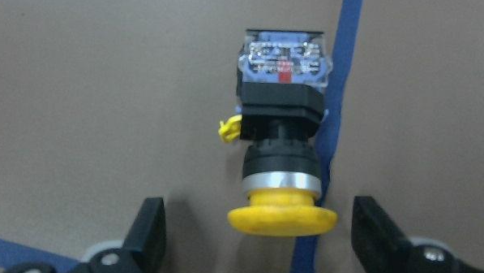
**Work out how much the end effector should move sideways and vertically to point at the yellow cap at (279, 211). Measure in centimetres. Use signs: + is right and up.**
+0.5, +1.5

